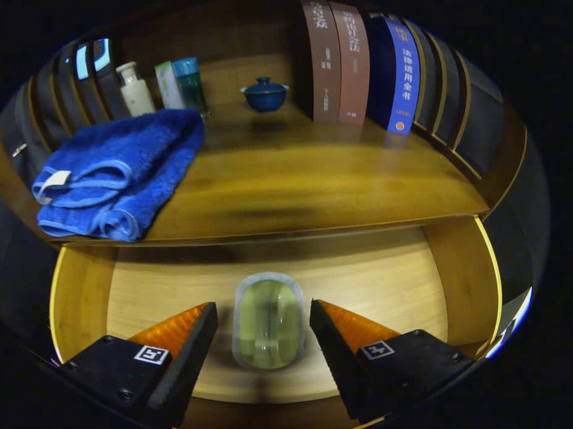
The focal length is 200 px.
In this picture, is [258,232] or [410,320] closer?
[258,232]

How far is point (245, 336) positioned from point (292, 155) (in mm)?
219

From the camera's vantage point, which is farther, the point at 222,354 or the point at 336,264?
the point at 336,264

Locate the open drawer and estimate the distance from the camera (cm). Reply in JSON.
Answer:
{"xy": [386, 277], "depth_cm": 22.4}

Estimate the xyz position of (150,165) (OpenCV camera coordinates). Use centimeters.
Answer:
(-10.3, -4.5, 12.4)

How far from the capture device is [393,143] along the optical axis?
22.1 centimetres

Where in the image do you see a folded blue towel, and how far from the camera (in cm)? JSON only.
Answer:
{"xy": [122, 171], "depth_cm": 10.1}

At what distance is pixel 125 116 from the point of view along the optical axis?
249 mm

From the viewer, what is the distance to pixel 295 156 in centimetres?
19.2

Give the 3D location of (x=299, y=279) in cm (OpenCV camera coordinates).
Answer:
(1.7, 8.7, 22.5)

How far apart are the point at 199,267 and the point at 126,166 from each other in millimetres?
177

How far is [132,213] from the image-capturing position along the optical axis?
0.350 feet

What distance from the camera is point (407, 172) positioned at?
17.8 cm

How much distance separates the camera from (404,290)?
0.21 metres

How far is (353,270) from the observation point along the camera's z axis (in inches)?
9.12

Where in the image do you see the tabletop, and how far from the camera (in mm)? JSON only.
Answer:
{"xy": [295, 172], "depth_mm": 173}

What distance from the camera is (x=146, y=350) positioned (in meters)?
0.05

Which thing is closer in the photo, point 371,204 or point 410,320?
point 371,204

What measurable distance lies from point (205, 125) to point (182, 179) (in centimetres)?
15.0

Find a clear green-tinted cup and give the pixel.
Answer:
(268,321)

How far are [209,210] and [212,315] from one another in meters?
0.09
